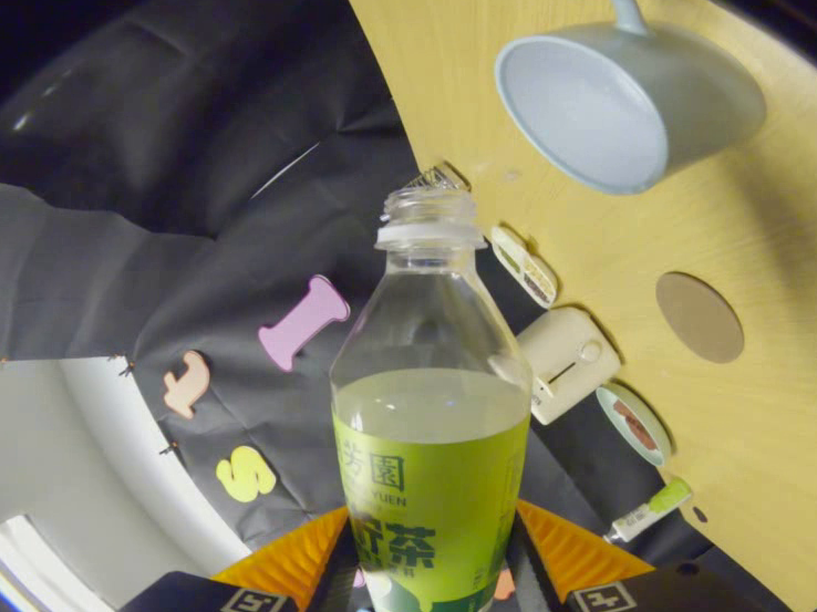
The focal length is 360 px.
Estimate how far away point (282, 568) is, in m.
0.084
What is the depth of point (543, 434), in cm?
81.0
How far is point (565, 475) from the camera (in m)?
0.803
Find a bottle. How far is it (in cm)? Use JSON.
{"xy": [432, 376], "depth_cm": 9.1}
